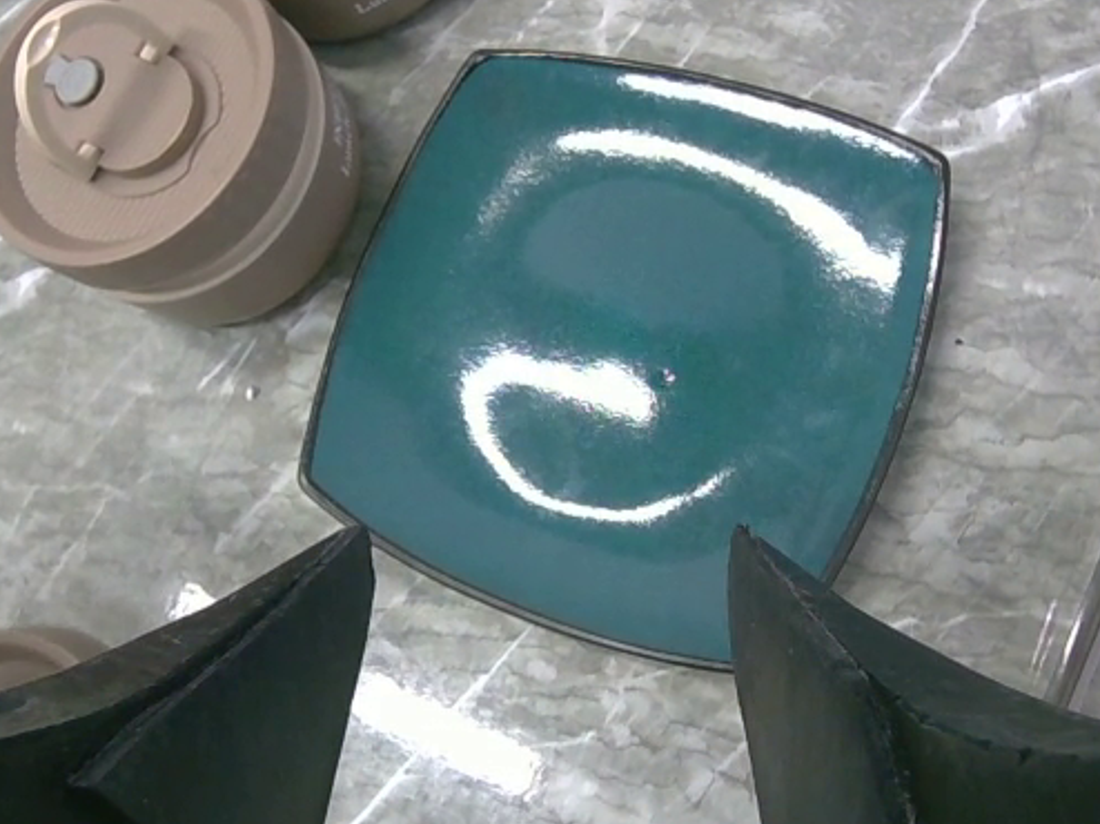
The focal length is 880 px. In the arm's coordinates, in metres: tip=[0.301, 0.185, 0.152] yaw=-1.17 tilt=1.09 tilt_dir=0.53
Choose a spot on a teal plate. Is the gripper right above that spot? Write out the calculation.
Teal plate: pixel (635, 324)
Spot straight below the gripper: (658, 581)
Offset right in the image ≈ -0.007 m
Offset up in the image ≈ 0.083 m
Image right, in the arm's axes = (cos(yaw), sin(yaw)) = (cos(-1.17), sin(-1.17)) = (0.390, -0.921)
Image up, in the arm's axes = (-sin(yaw), cos(yaw)) = (0.921, 0.390)
Move = offset right · image right + offset up · image up = -0.007 · (0.390, -0.921) + 0.083 · (0.921, 0.390) = (0.074, 0.039) m
New position = tip + move = (0.301, 0.185) + (0.074, 0.039) = (0.375, 0.224) m
Length of the move = √(0.074² + 0.039²) = 0.084 m
Lined up (within 0.02 m)? 0.084 ≥ 0.02, so no
